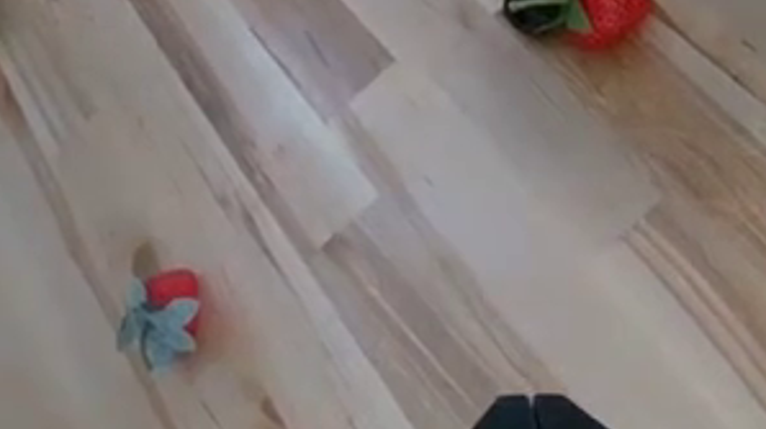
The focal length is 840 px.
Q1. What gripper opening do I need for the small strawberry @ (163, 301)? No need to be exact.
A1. 3 centimetres.

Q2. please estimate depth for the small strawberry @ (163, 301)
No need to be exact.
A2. 35 centimetres.

